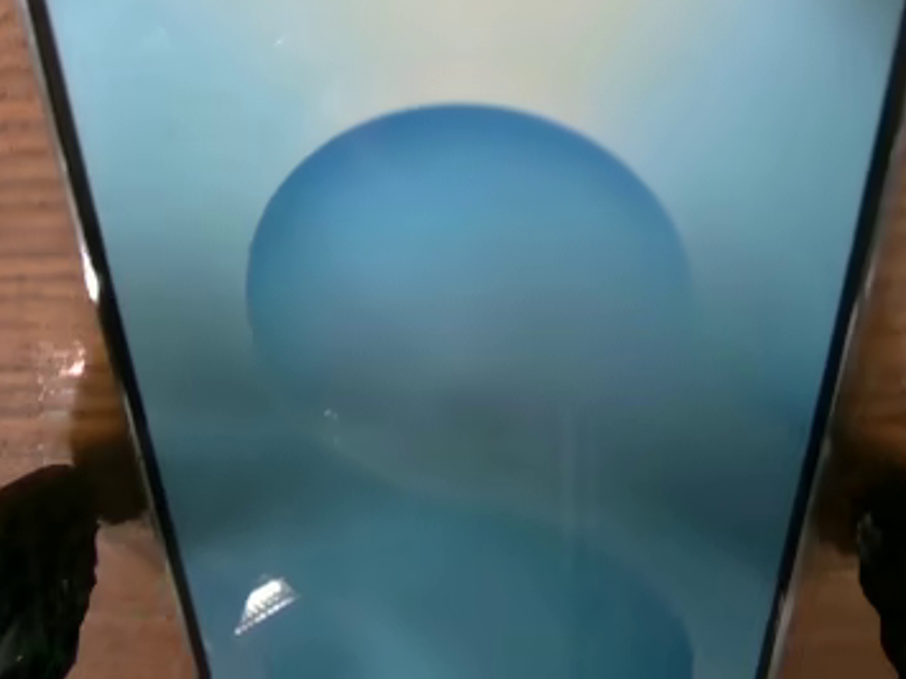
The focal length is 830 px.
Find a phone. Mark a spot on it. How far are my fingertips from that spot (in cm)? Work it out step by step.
Where the fingertips would meet: pixel (485, 517), depth ≈ 9.5 cm
Phone: pixel (478, 19), depth ≈ 6.5 cm
Ahead = object depth - fingertip depth = 6.5 - 9.5 = -3.0 cm
Right of the fingertips ≈ 0.0 cm
Down from the fingertips ≈ -5.0 cm
Total distance = sqrt(ahead^2 + right^2 + down^2) = sqrt((-3.0)^2 + 0.0^2 + (-5.0)^2) = 5.8 cm
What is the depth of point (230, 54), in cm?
6.6
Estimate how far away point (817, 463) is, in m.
0.087
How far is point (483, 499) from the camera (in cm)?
8.6
